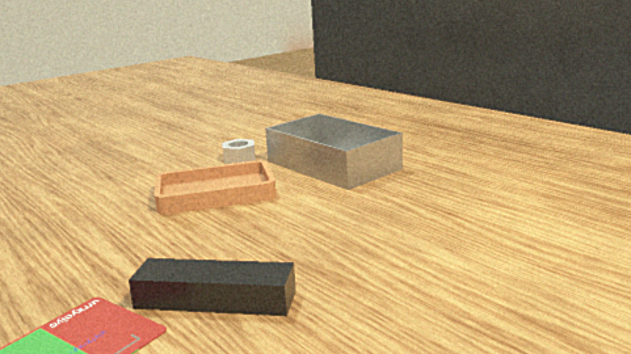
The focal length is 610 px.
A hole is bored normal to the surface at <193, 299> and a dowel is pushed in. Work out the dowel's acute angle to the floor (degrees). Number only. 0
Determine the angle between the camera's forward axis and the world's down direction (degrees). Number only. 70
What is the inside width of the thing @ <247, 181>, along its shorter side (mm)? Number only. 44
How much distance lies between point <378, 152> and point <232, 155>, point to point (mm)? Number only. 123
